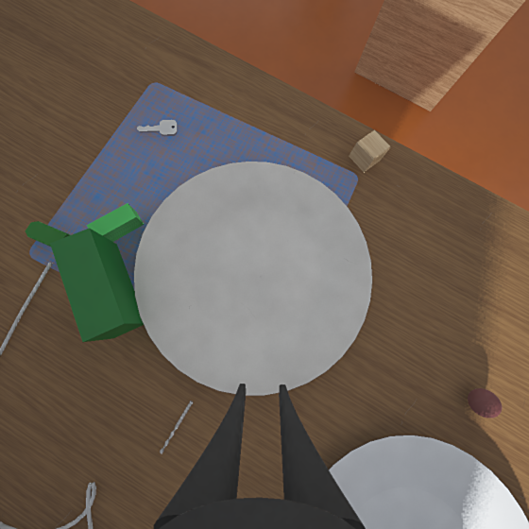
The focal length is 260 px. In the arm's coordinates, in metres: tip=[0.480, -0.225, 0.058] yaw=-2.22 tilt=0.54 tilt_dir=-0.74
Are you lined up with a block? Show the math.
Block: at (96, 285)
Going straight down, the gripper lands at: (257, 362)
Error right in the picture ≈ -0.139 m
Error up in the picture ≈ 0.065 m
Picture right, in the arm's axes = (cos(yaw), sin(yaw)) = (cos(-2.22), sin(-2.22)) = (-0.605, -0.797)
Picture up, in the arm's axes = (-sin(yaw), cos(yaw)) = (0.797, -0.605)
Move = error right · picture right + error up · picture up = -0.139 · (-0.605, -0.797) + 0.065 · (0.797, -0.605) = (0.136, 0.071) m
Target = tip + move = (0.480, -0.225) + (0.136, 0.071) = (0.616, -0.154) m
Length of the move = √(0.136² + 0.071²) = 0.153 m
Lined up (within 0.02 m)? 0.153 ≥ 0.02, so no
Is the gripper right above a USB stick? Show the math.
USB stick: at (44, 232)
Going straight down, the gripper lands at: (257, 362)
Error right in the picture ≈ -0.222 m
Error up in the picture ≈ 0.123 m
Picture right, in the arm's axes = (cos(yaw), sin(yaw)) = (cos(-2.22), sin(-2.22)) = (-0.605, -0.797)
Picture up, in the arm's axes = (-sin(yaw), cos(yaw)) = (0.797, -0.605)
Move = error right · picture right + error up · picture up = -0.222 · (-0.605, -0.797) + 0.123 · (0.797, -0.605) = (0.232, 0.103) m
Target = tip + move = (0.480, -0.225) + (0.232, 0.103) = (0.712, -0.122) m
Length of the move = √(0.232² + 0.103²) = 0.254 m
Lined up (within 0.02 m)? 0.254 ≥ 0.02, so no
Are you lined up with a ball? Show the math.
Ball: at (485, 402)
Going straight down, the gripper lands at: (257, 362)
Error right in the picture ≈ 0.213 m
Error up in the picture ≈ -0.031 m
Picture right, in the arm's axes = (cos(yaw), sin(yaw)) = (cos(-2.22), sin(-2.22)) = (-0.605, -0.797)
Picture up, in the arm's axes = (-sin(yaw), cos(yaw)) = (0.797, -0.605)
Move = error right · picture right + error up · picture up = 0.213 · (-0.605, -0.797) + (-0.031) · (0.797, -0.605) = (-0.154, -0.151) m
Target = tip + move = (0.480, -0.225) + (-0.154, -0.151) = (0.326, -0.376) m
Length of the move = √((-0.154)² + (-0.151)²) = 0.216 m
Lined up (within 0.02 m)? 0.216 ≥ 0.02, so no
